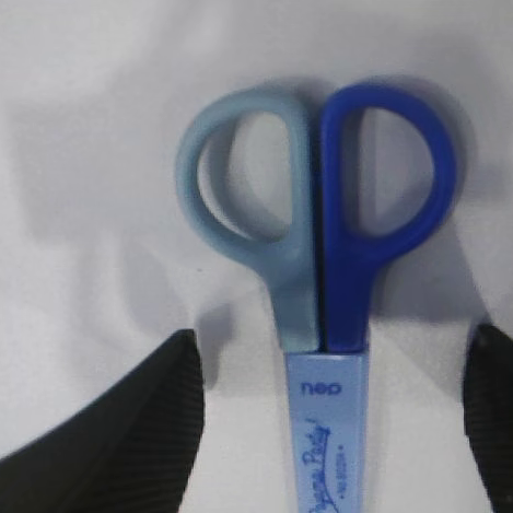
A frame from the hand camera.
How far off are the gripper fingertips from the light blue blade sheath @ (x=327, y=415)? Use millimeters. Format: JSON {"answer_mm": 16}
